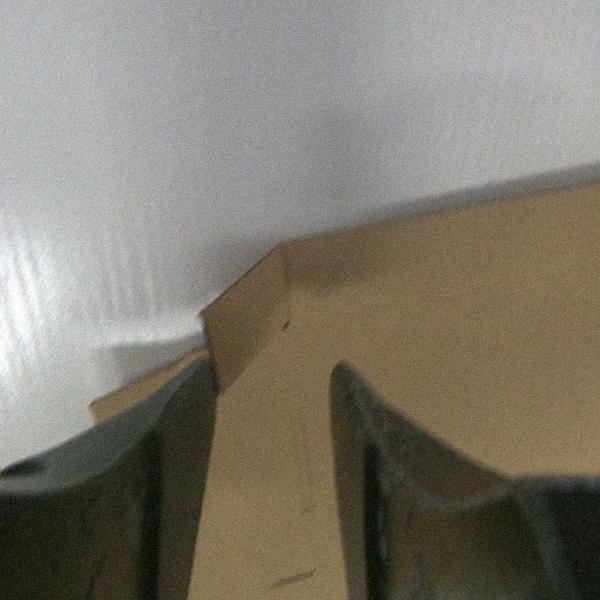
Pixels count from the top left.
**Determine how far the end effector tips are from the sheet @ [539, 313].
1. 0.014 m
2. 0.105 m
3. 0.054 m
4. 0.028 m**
2

